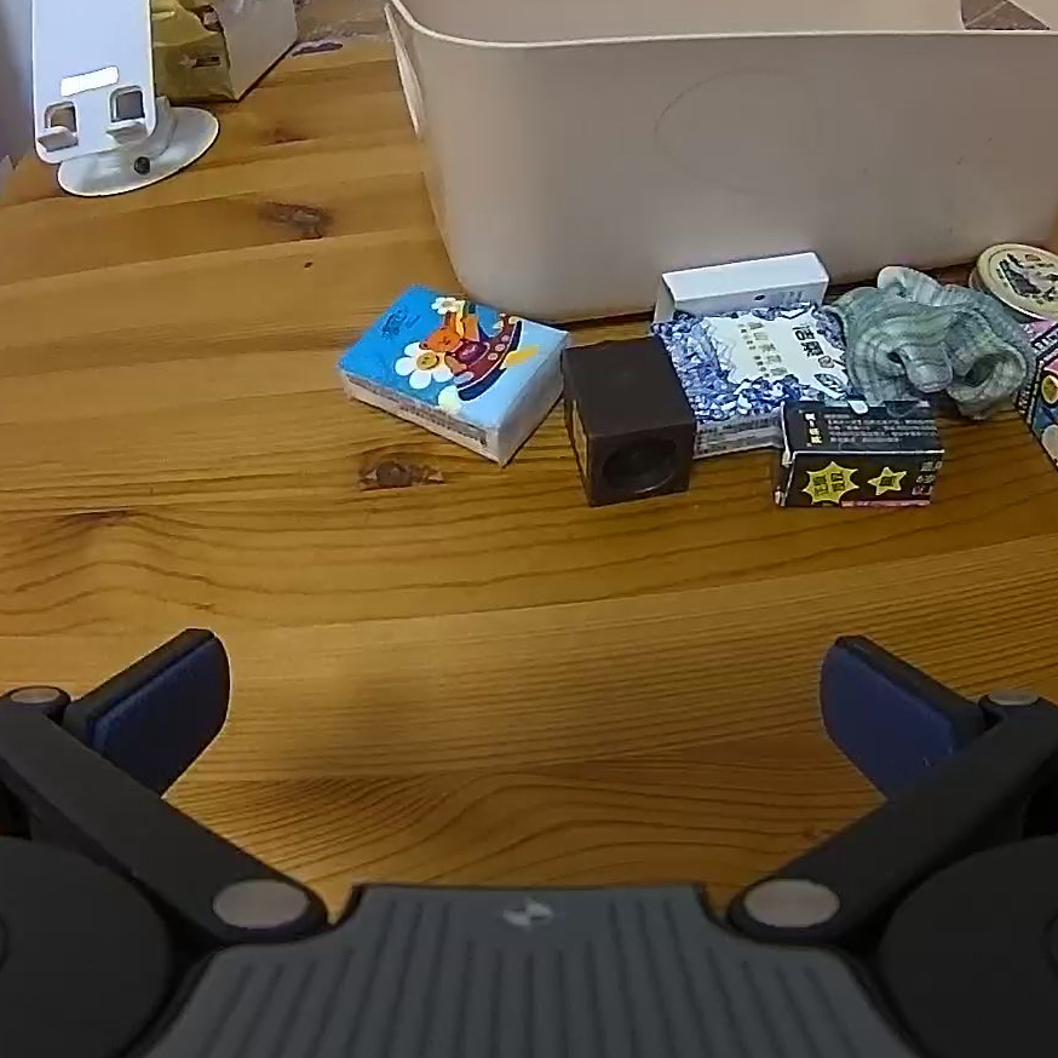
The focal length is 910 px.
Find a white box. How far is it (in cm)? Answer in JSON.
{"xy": [742, 286], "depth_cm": 30.2}
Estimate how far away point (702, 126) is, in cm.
26.5
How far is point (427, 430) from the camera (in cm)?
30.2
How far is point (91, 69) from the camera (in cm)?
38.6
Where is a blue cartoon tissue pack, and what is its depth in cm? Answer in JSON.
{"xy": [455, 371], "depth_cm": 28.8}
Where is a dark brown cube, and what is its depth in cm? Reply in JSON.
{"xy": [627, 423], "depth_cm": 25.8}
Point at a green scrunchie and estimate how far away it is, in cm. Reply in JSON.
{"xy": [933, 350], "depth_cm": 25.9}
